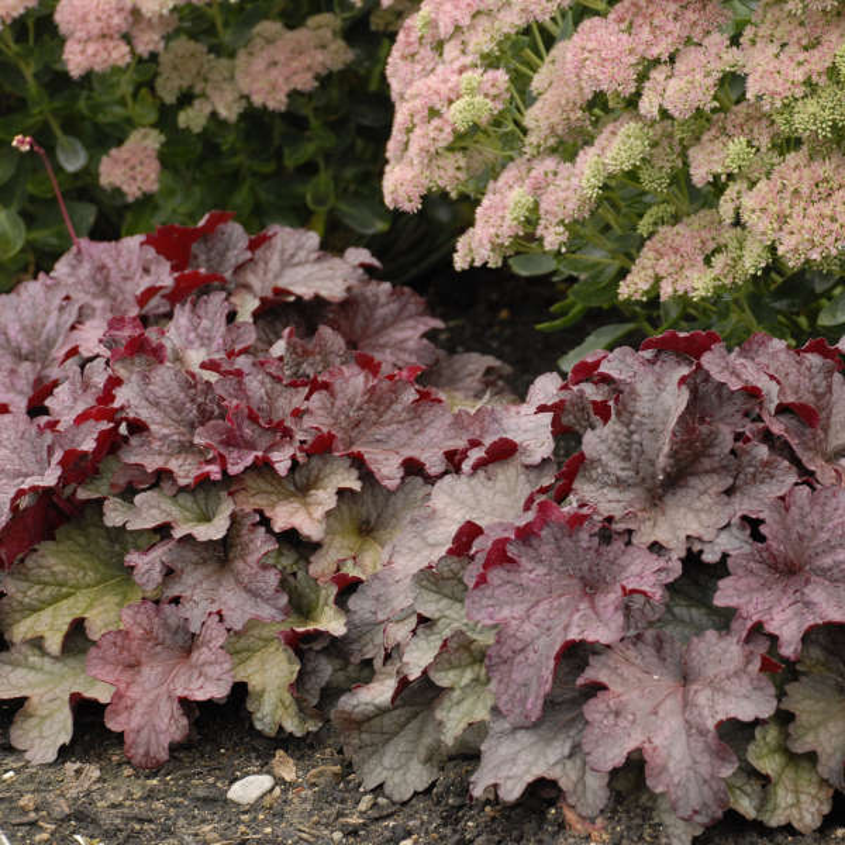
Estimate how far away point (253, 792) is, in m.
2.055
